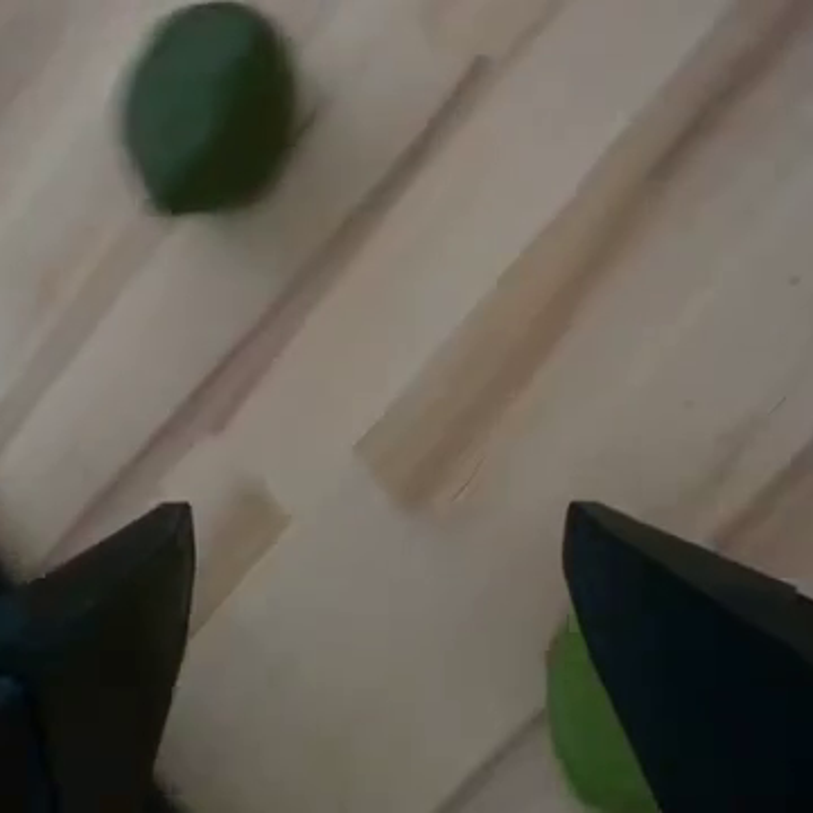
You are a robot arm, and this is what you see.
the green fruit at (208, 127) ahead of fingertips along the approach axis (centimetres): 15.3
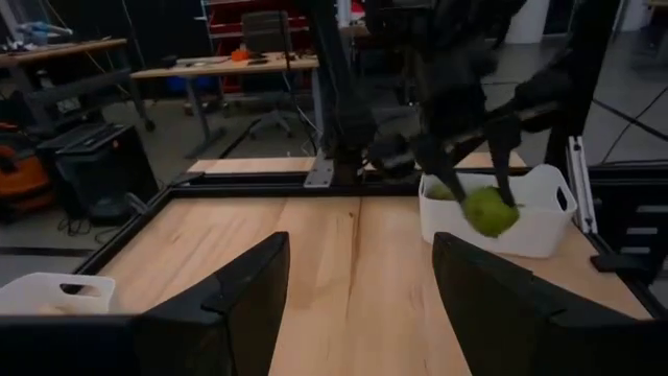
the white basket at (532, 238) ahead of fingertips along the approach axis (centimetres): 29.8
